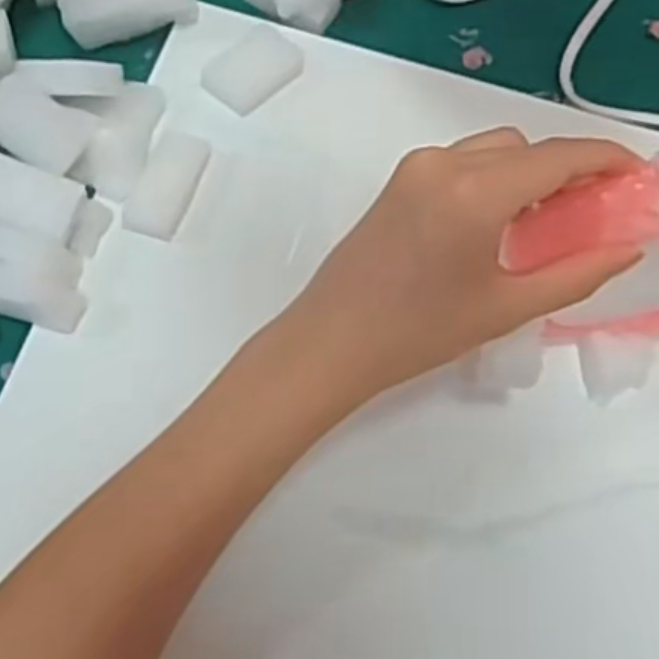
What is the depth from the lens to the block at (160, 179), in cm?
41.0
